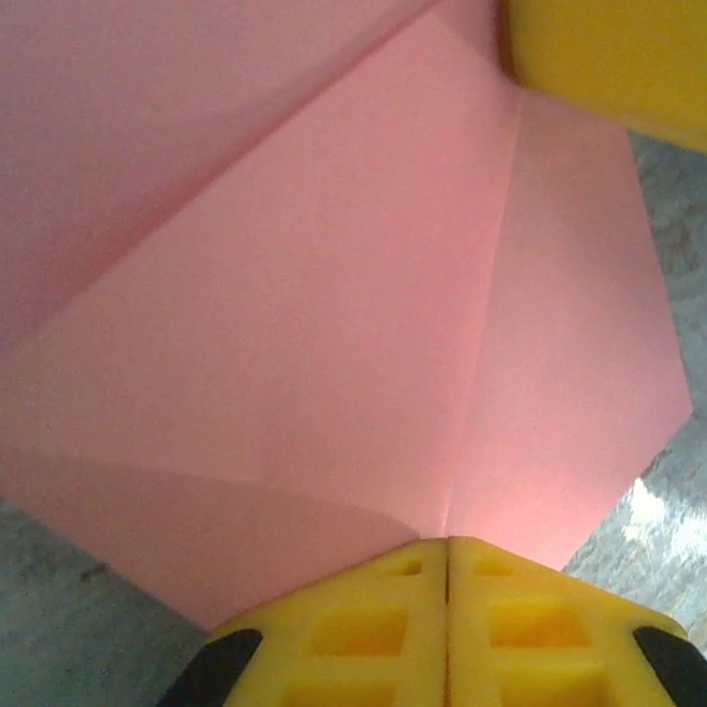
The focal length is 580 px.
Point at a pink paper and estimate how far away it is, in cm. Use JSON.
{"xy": [396, 335], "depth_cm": 8.1}
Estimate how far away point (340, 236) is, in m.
0.07
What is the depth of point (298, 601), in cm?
7.0
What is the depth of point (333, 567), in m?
0.08
